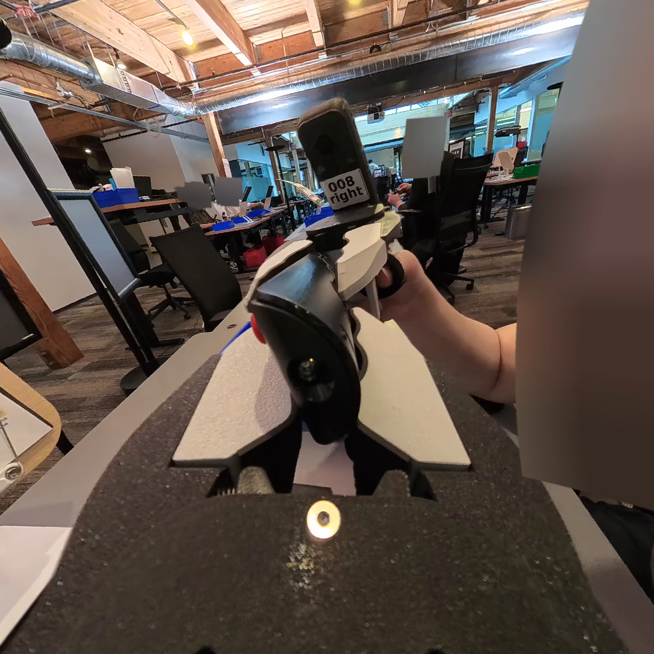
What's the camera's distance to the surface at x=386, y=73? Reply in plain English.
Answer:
The surface at x=386, y=73 is at a depth of 490.9 cm.
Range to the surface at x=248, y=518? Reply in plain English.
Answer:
From the lens, the surface at x=248, y=518 is about 4.9 cm away.
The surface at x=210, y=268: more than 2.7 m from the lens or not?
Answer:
No
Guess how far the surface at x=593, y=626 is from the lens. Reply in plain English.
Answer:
The camera sees the surface at x=593, y=626 at a depth of 4.2 cm.
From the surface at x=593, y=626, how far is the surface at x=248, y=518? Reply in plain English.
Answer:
The vector from the surface at x=593, y=626 to the surface at x=248, y=518 has a length of 5.6 cm.
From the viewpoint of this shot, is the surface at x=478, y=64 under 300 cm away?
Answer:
No
